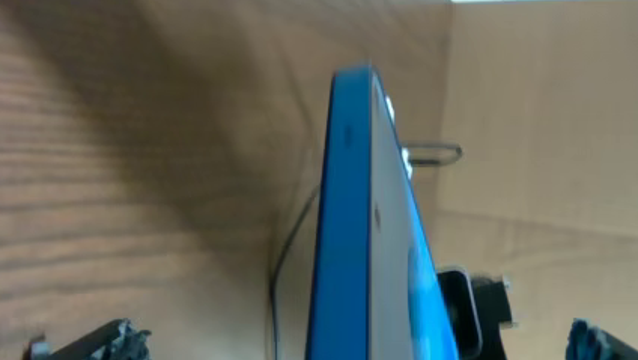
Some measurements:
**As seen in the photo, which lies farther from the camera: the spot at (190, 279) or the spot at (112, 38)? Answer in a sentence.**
Comparing the spot at (112, 38) and the spot at (190, 279), the more distant object is the spot at (190, 279).

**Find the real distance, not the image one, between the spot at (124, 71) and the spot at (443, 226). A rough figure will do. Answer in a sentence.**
The real-world distance between the spot at (124, 71) and the spot at (443, 226) is approximately 79cm.

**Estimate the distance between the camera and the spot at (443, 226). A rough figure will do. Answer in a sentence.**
The range from the camera to the spot at (443, 226) is 96cm.

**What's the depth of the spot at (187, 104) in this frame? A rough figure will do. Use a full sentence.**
The camera's distance to the spot at (187, 104) comes out to 32cm.

